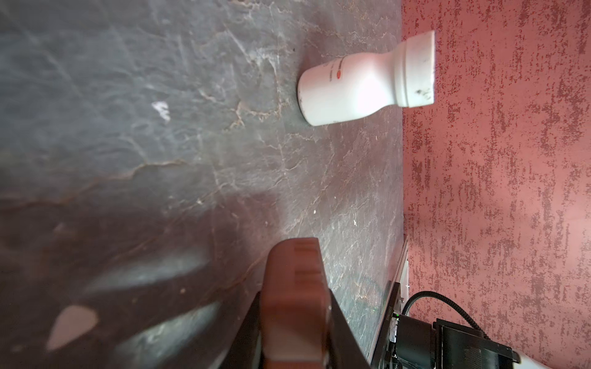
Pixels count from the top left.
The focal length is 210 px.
What distance is the white bottle at <361, 83> from the camera at?
0.112 metres
What distance is pixel <502, 216> from the camera at?
0.499 metres
What distance is pixel <213, 58> from the camera at?
0.084 metres
